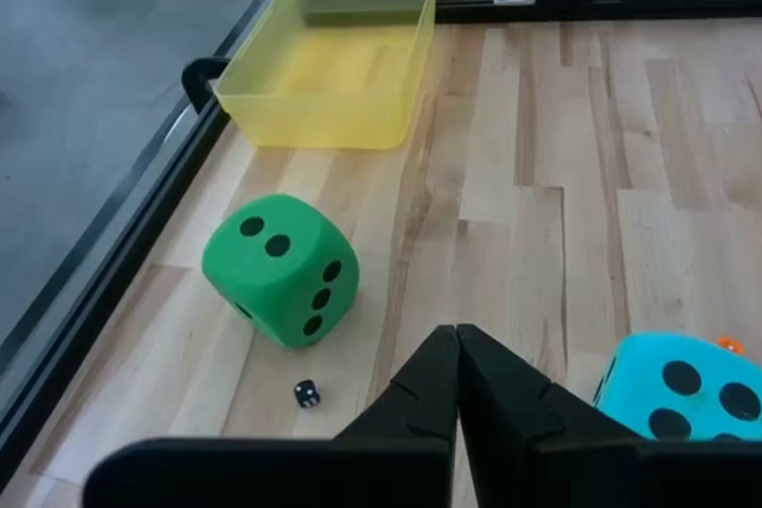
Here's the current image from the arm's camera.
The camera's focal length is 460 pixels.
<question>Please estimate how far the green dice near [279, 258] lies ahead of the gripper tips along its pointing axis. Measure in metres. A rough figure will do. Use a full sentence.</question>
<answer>The approach depth from the fingertips to the green dice near [279, 258] is about 0.18 metres.</answer>
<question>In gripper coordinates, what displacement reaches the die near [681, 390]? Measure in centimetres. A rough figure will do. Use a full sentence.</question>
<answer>Using the gripper's own axes, the move from the fingertips to the die near [681, 390] is 11 centimetres to the right, 7 centimetres down and 8 centimetres forward.</answer>
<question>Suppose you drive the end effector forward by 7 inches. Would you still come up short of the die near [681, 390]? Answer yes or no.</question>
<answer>no</answer>
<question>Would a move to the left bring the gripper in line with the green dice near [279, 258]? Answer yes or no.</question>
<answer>yes</answer>
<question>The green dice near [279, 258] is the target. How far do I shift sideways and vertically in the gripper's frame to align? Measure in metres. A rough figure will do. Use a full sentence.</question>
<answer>To line the gripper up with the green dice near [279, 258] in its own frame, it should move 0.10 metres to the left and 0.04 metres down.</answer>
